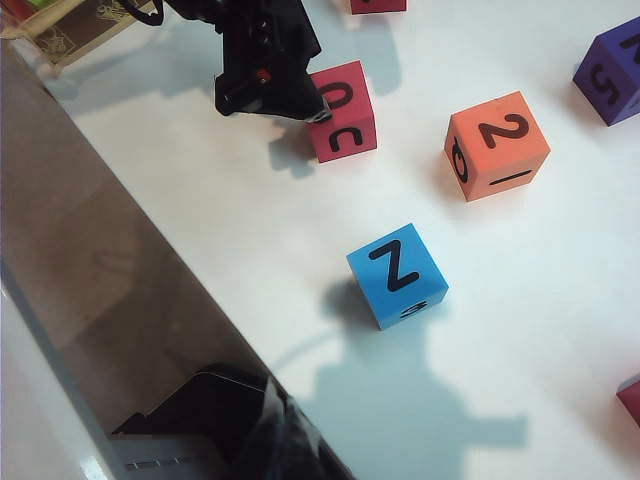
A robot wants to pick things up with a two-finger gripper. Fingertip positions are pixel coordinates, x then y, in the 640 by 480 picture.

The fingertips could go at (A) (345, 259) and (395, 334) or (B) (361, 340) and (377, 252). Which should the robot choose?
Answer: A

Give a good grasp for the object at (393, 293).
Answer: [[349, 303], [441, 258]]

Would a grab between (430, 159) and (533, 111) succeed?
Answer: Yes

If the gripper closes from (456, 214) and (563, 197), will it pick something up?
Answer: No

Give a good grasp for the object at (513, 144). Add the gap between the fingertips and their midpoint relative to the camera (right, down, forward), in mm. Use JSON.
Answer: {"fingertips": [[433, 166], [539, 120]], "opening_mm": 86, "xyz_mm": [121, -72, 345]}

